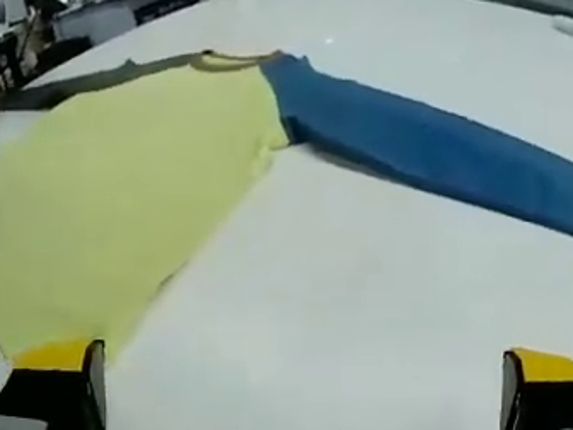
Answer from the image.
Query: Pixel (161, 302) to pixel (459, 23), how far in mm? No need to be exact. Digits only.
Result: 694
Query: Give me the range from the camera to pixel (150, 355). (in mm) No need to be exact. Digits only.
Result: 161
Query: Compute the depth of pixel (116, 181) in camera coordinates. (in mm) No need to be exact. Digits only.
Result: 272
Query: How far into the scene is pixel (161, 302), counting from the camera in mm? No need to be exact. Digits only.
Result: 185
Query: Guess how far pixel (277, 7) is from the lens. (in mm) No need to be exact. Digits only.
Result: 749
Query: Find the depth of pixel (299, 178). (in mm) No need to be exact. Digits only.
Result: 253
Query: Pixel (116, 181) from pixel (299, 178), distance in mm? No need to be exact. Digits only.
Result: 149
